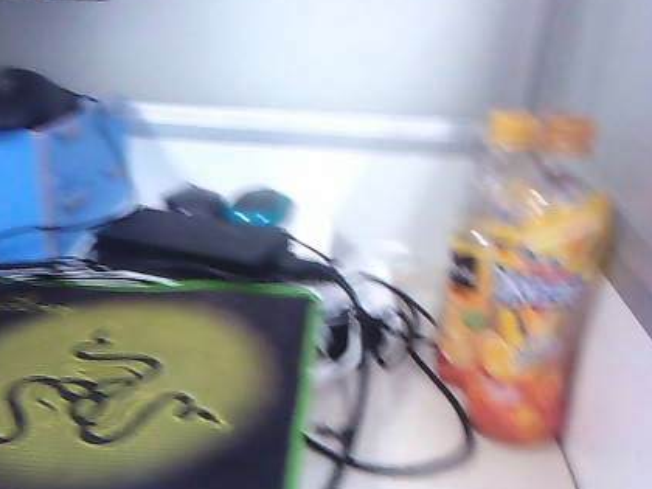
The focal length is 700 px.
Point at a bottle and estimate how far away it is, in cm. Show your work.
Location: (530, 238)
Edge pixels: (483, 434), (560, 113)
Size in pixels = sqrt((560 - 483)^2 + (434 - 113)^2) = 330 px
Physical size: about 22.1 cm
Distance = focal length * physical size / size in pixels = 700 * 22.1 / 330 = 46.9 cm
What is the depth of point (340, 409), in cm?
52.8
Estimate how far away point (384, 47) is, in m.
0.698
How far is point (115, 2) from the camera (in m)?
0.714
